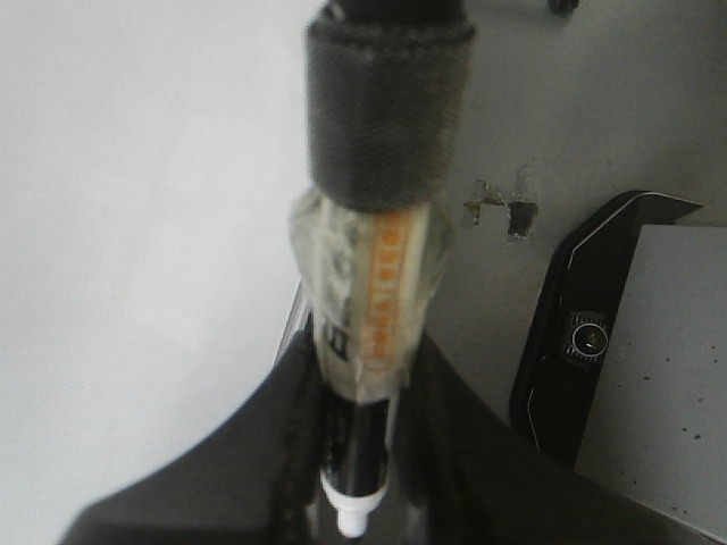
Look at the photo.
Depth estimate for the spot at x=417, y=496, please. Use meters. Just the number.
0.087
Find the distance between the spot at x=378, y=130 and the camera. Use meters. Just the number.
0.074
Give me the range from the camera to the spot at x=545, y=190. Use meters. Just the number.
1.005
More than 0.9 m between the camera and the spot at x=646, y=443?
no
How much distance separates the camera from the spot at x=656, y=402? Use meters. Just the number.
0.652
How far from the camera would you say the spot at x=628, y=32 is? Use meters. Just the number.
1.016
